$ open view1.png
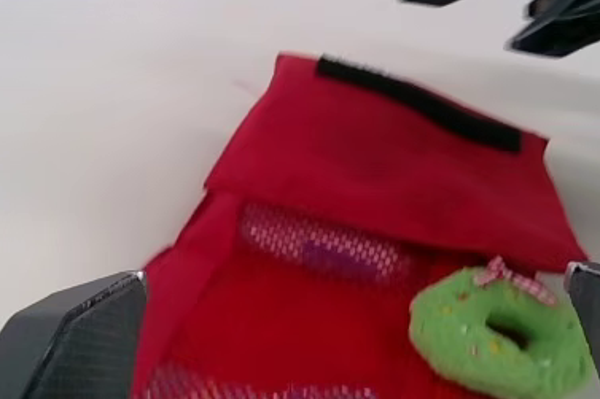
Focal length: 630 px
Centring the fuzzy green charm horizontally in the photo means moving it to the left.
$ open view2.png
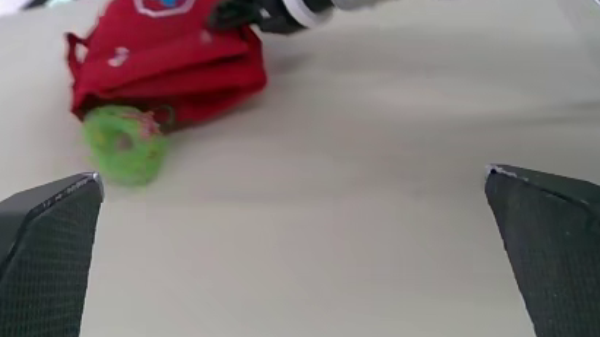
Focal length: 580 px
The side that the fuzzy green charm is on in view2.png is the left.
